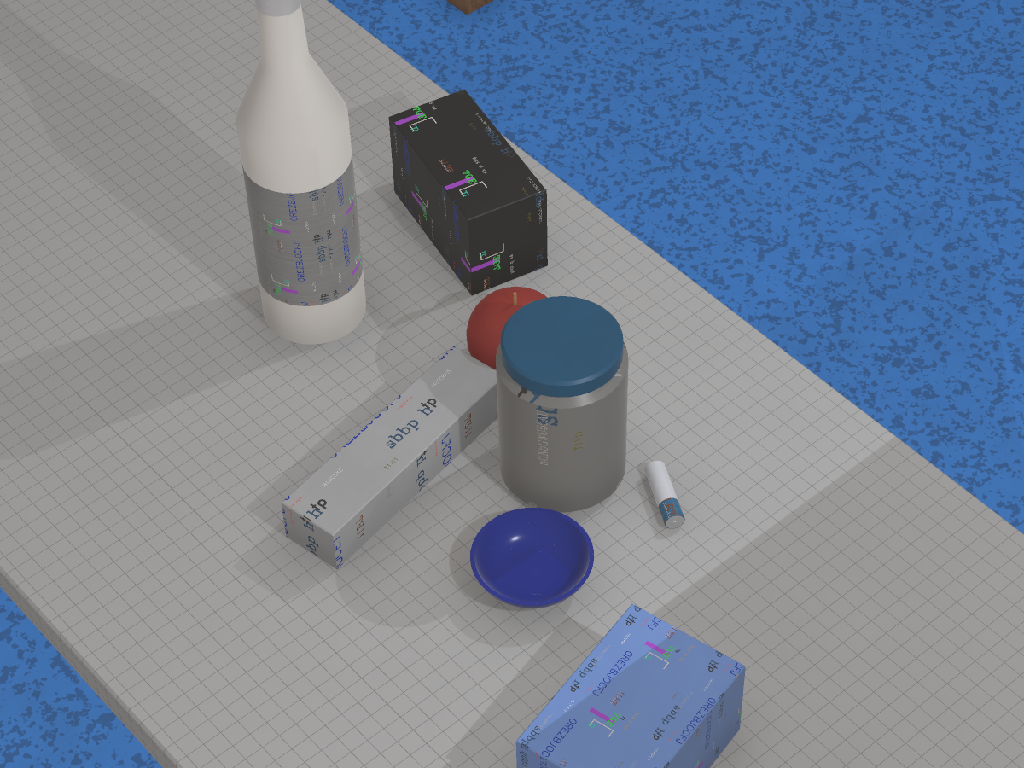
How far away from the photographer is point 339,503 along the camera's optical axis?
1552 millimetres

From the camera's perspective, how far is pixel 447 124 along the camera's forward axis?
174.1cm

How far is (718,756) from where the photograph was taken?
57.29 inches

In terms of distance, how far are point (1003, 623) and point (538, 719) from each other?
0.332 m

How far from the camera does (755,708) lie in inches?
58.28

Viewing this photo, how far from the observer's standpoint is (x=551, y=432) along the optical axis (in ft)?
4.996

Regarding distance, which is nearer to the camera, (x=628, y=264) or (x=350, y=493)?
(x=350, y=493)

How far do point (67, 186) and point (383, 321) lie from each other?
0.960ft

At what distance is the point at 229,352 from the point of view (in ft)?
5.569

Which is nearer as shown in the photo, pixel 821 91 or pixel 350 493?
pixel 350 493

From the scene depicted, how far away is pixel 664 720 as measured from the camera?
139.3cm

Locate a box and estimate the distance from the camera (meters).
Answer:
[469, 191], 1.692 meters

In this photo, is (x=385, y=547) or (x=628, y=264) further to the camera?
(x=628, y=264)

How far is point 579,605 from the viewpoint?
153.8 cm

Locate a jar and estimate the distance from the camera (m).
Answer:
[562, 404], 1.505 m

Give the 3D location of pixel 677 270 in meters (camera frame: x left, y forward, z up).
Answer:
(-0.124, 1.744, 0.084)

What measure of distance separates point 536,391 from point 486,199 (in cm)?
23.1

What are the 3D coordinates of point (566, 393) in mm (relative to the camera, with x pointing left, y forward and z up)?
(-35, 1500, -6)

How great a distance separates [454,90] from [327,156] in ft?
5.512
